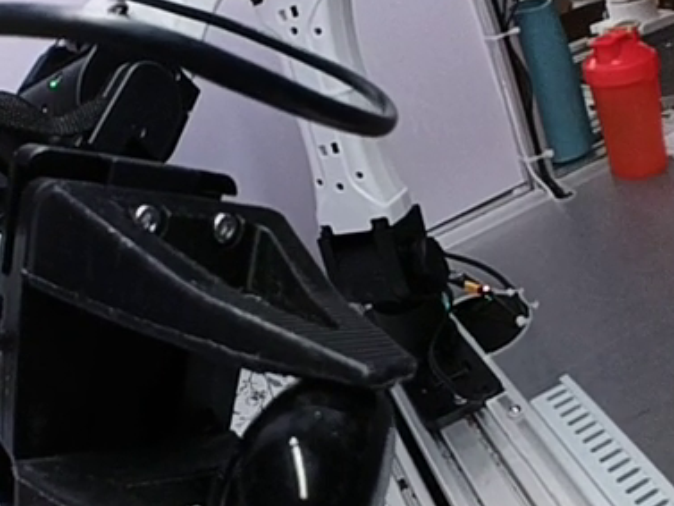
**Which one is closer to the lens, pixel (265, 354) or pixel (657, 222), in this image? Tell me briefly.**
In the comparison between pixel (265, 354) and pixel (657, 222), the closer to the camera is pixel (265, 354).

**Judging by depth only, is pixel (0, 349) nearer to the viewer than pixel (399, 136)?**
yes

**Which is farther from the spot the photo was taken from, pixel (621, 322) or pixel (494, 161)? Tell me briefly.**
Given pixel (621, 322) and pixel (494, 161), the farther one from the lens is pixel (494, 161).

**What distance is pixel (539, 294) from the camera at? Tell me briefly.**
From the viewpoint of this photo, pixel (539, 294) is 0.557 m away.

**From pixel (494, 161), how far is pixel (399, 136)? Tell me briefly.**
Between pixel (494, 161) and pixel (399, 136), the distance is 0.129 m.

**In the actual world, pixel (0, 349) is how far from pixel (657, 222)? Tell me briefly.**
The direct distance between pixel (0, 349) and pixel (657, 222) works out to 0.609 m.

**How far do you reckon pixel (265, 354) is from pixel (539, 294)? Tell me briefly.**
A straight line from pixel (265, 354) to pixel (539, 294) would be 0.503 m long.

